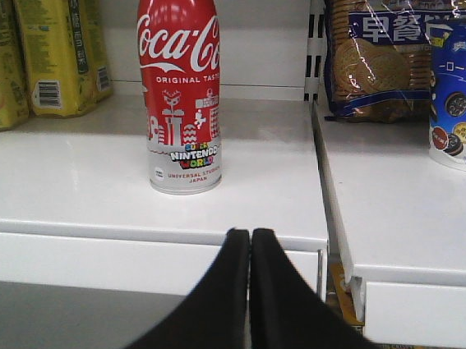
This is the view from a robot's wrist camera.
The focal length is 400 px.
Q1. Which way and how far, on each of its three axes, should the hand travel to reach the Coca-Cola bottle at column 179, row 42?
A1. 4.1 centimetres left, 4.8 centimetres up, 14.7 centimetres forward.

